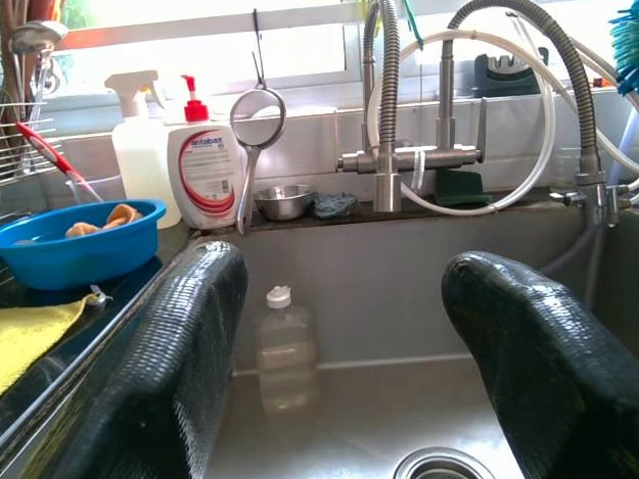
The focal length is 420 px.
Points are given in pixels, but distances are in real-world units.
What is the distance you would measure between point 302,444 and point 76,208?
38.2 cm

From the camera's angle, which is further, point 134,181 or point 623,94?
point 134,181

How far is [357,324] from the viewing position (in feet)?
1.89

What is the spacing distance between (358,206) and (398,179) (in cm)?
20.1

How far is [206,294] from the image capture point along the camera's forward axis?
7.1 centimetres

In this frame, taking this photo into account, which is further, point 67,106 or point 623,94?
point 67,106

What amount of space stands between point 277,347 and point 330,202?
196mm

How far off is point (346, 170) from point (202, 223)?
195 millimetres

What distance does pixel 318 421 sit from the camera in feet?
1.68

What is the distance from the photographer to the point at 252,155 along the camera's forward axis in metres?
0.53

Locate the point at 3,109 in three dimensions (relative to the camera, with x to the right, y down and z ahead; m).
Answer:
(-0.353, -0.145, 0.457)

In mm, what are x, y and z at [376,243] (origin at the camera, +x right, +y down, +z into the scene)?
(75, 5, 537)

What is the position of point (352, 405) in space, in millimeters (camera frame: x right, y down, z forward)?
(43, 216, 531)

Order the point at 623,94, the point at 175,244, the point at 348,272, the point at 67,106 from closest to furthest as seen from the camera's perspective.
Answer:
the point at 623,94 < the point at 175,244 < the point at 348,272 < the point at 67,106

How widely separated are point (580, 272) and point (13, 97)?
73.5 centimetres

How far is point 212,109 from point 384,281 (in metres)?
0.33

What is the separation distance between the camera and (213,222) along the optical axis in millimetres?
524

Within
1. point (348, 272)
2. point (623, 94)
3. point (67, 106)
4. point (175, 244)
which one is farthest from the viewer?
point (67, 106)

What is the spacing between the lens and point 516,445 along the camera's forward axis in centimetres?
7.4

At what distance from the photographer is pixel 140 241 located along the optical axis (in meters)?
0.40

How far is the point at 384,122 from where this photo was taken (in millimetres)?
346

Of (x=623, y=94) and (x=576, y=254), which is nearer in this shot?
(x=623, y=94)

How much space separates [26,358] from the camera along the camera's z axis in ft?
0.89
